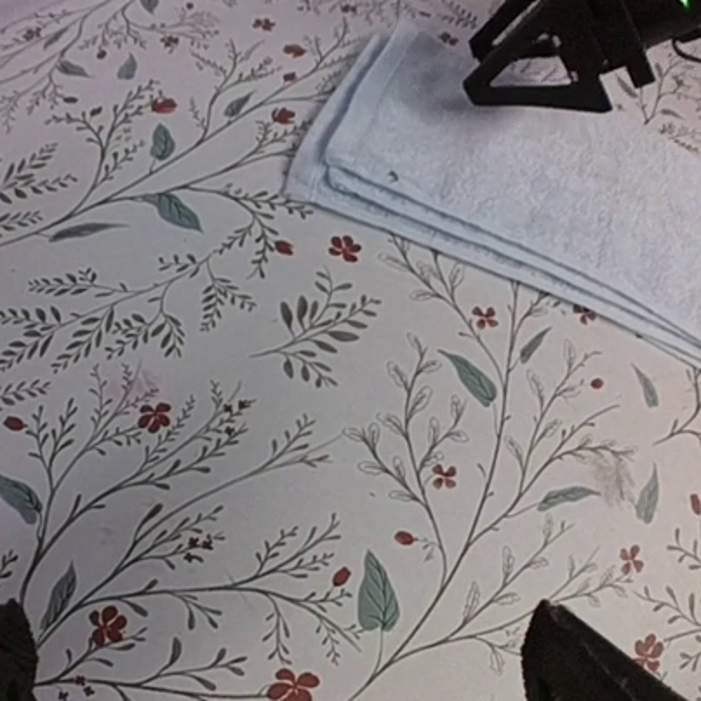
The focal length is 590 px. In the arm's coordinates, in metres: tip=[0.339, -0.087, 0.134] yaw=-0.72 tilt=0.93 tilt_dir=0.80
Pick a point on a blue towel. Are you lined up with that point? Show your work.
Blue towel: pixel (574, 206)
Where the gripper would land if lowered straight down: (257, 639)
Offset right in the picture ≈ 0.186 m
Offset up in the picture ≈ 0.226 m
Picture right, in the arm's axes = (cos(yaw), sin(yaw)) = (cos(-0.72), sin(-0.72)) = (0.752, -0.659)
Picture up, in the arm's axes = (-sin(yaw), cos(yaw)) = (0.659, 0.752)
Move = offset right × picture right + offset up × picture up = 0.186 × (0.752, -0.659) + 0.226 × (0.659, 0.752) = (0.289, 0.047) m
Goal = tip + move = (0.339, -0.087) + (0.289, 0.047) = (0.628, -0.040) m
Distance to move = √(0.289² + 0.047²) = 0.293 m
Lined up (within 0.02 m)? 0.293 ≥ 0.02, so no
